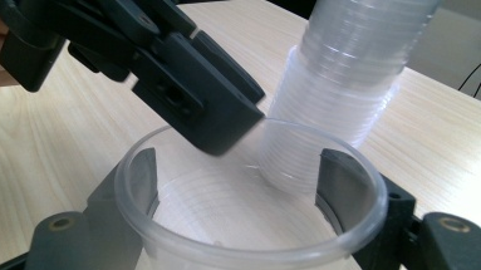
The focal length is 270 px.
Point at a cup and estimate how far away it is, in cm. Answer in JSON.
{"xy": [243, 241], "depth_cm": 18.0}
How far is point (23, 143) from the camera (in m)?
0.21
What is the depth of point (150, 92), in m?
0.09
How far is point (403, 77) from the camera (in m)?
0.41
